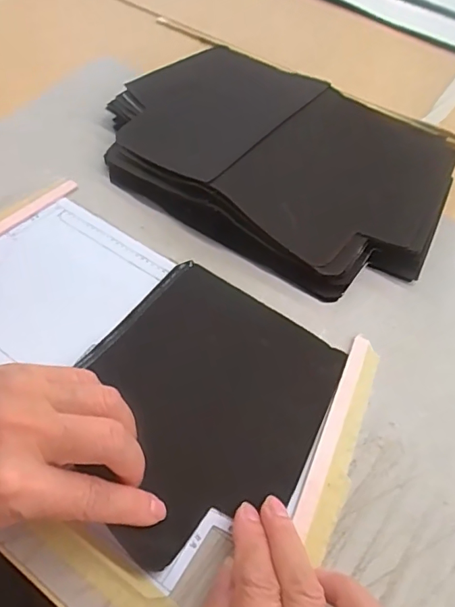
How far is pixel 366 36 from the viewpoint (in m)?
0.467

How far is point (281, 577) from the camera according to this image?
0.751 feet

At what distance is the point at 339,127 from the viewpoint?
1.332ft

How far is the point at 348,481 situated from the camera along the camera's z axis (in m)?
0.285

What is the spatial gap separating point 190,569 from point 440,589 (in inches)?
5.11

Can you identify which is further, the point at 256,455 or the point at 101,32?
the point at 101,32

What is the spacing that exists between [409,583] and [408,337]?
0.148 metres

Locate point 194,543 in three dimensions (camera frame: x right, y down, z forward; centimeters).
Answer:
(-1.8, 12.8, 26.4)

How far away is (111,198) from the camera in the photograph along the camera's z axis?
1.277 ft

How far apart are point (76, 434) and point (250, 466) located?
0.107m

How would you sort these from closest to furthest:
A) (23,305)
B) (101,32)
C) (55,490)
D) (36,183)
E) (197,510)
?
(55,490) → (197,510) → (23,305) → (36,183) → (101,32)

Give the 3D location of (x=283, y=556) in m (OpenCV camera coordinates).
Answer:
(0.027, 0.121, 0.238)

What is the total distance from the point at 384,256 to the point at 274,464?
17.5 centimetres

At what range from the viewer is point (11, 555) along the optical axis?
25.4cm

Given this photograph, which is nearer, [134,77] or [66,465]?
[66,465]

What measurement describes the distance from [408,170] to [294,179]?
0.321ft

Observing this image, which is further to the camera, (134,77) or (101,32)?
(101,32)

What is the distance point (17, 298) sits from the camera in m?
0.335

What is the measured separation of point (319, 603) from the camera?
0.221 metres

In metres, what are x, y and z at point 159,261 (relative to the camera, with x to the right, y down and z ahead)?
(-0.050, -0.031, 0.356)

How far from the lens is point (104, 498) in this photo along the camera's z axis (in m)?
0.239

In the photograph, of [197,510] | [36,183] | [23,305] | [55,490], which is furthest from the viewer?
[36,183]

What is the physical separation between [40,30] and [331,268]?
47.9 cm
